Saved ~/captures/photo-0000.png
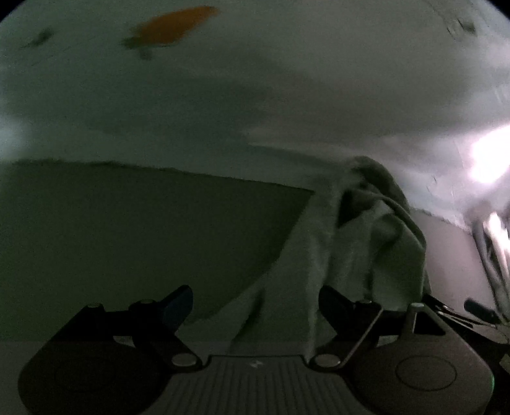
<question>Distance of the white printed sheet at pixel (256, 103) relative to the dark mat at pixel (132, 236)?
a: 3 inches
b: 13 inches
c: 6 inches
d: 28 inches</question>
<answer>c</answer>
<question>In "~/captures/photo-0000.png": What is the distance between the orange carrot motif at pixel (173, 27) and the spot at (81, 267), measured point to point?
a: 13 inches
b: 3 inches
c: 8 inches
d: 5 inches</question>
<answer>c</answer>
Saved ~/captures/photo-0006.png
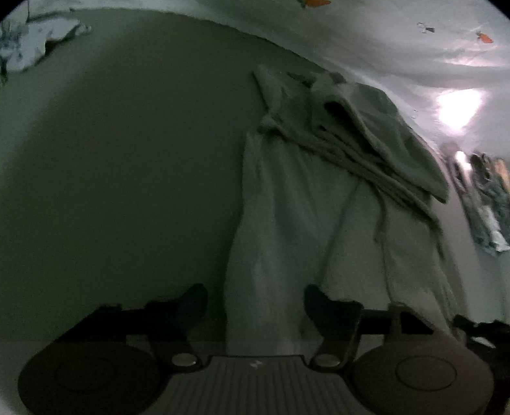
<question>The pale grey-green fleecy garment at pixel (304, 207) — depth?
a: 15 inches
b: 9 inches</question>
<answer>b</answer>
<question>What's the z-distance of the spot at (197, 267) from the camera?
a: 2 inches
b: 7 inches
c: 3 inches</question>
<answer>b</answer>
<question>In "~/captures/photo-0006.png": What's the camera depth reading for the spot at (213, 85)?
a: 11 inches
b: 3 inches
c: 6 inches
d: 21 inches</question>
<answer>a</answer>
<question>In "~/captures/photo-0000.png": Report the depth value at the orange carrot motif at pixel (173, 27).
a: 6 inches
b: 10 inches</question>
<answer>a</answer>
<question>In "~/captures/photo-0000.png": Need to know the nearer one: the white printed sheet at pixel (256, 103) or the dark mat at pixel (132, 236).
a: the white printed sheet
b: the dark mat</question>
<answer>b</answer>
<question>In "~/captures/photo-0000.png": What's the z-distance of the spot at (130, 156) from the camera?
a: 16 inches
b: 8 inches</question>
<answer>b</answer>
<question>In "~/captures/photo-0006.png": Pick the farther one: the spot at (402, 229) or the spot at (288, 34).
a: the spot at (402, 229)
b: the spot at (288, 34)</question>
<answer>b</answer>
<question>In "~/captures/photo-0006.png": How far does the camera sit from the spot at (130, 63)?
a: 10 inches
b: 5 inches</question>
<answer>a</answer>
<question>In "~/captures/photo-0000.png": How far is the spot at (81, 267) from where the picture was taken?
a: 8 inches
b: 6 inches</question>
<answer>b</answer>
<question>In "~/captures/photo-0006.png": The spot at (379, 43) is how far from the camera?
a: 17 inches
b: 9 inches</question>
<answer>a</answer>
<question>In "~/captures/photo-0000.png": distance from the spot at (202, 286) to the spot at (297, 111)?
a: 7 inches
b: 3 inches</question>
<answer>a</answer>
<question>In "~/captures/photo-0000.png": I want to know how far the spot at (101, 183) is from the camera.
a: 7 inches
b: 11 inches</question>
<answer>a</answer>
